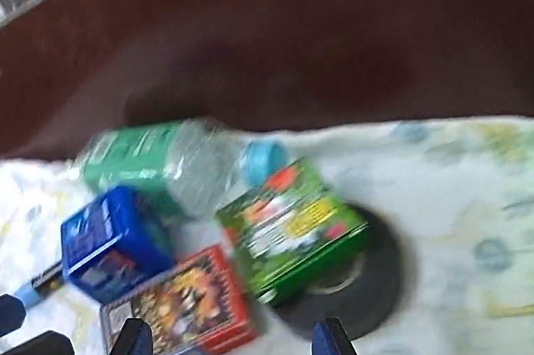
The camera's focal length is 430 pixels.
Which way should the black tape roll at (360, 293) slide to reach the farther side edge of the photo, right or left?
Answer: Left.
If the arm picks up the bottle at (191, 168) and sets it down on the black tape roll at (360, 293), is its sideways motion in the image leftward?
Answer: No.
